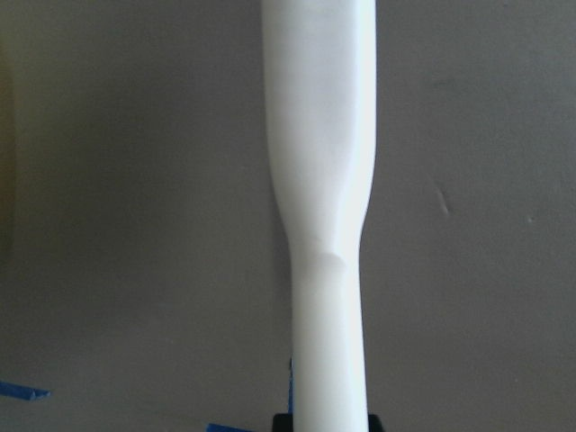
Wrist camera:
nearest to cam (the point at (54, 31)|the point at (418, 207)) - the point at (418, 207)
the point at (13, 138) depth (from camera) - 29.8 centimeters
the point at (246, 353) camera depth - 27.0 centimeters
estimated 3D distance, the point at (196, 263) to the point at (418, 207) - 14.4 centimeters
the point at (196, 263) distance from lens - 27.4 centimeters
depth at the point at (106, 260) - 28.8 centimeters
